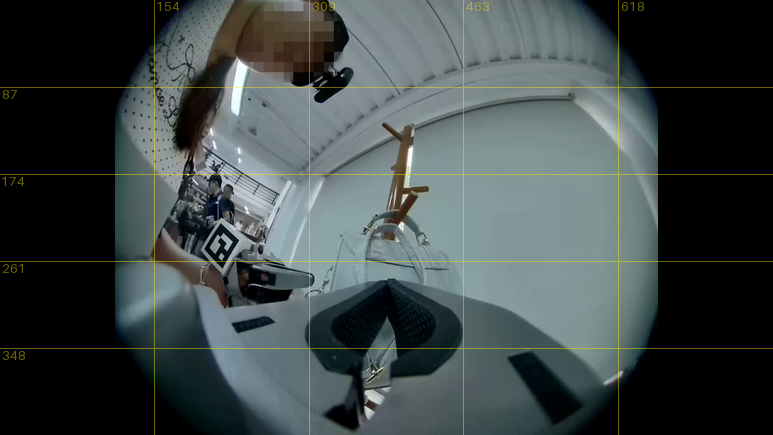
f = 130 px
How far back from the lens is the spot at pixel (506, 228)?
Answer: Approx. 0.455 m
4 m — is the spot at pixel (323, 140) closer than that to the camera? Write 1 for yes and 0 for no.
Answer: 1
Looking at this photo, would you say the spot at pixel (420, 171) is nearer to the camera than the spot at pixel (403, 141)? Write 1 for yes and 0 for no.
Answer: 0
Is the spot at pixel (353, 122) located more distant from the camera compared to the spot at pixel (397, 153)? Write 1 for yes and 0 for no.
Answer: 1
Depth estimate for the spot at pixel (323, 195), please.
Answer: Approx. 1.728 m
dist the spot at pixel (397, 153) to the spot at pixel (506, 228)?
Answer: Approx. 1.043 m
